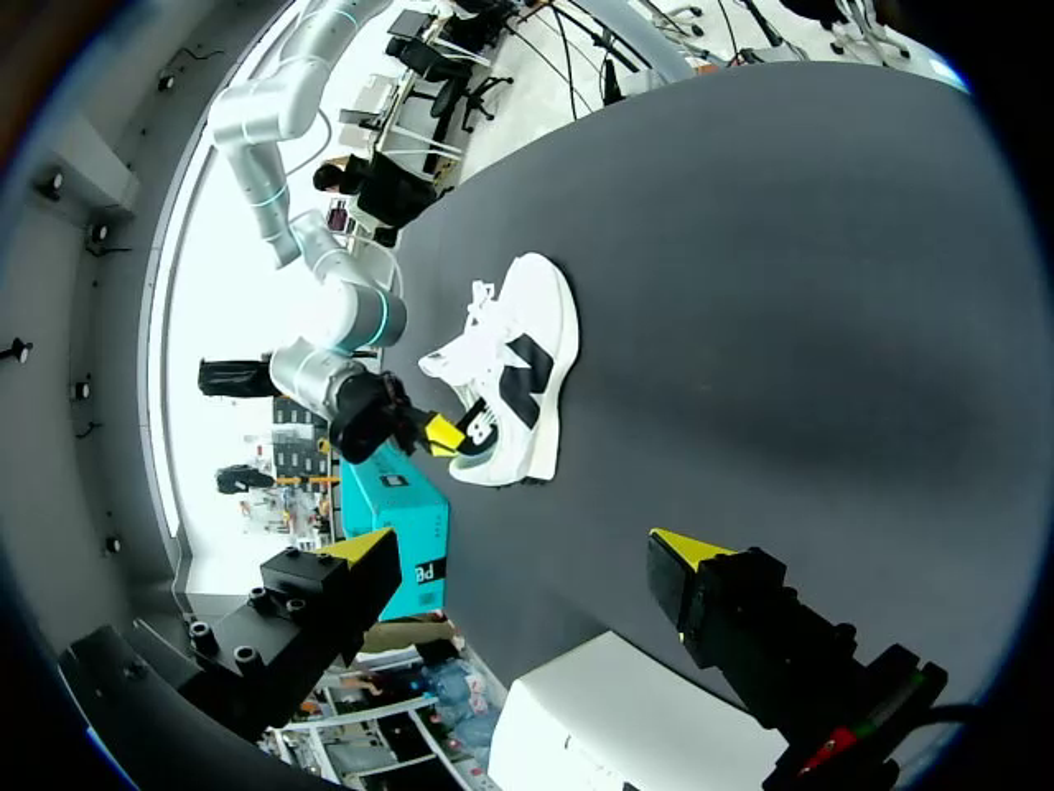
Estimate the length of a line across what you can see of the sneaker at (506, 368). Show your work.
Real span ≈ 15.8 cm
Endpoints: (428, 353), (564, 380)
Span in the image = √((564 - 428)² + (380 - 353)²) = 139 px
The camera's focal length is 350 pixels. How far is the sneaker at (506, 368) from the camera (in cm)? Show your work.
Depth = focal length · real span / span in the image = 350 · 15.8 / 139 = 39.8 cm
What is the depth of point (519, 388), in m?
0.382
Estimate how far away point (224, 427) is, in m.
2.373
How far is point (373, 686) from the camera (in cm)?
197.8
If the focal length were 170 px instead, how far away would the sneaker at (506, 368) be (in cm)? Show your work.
Depth = focal length · real span / span in the image = 170 · 15.8 / 139 = 19.3 cm
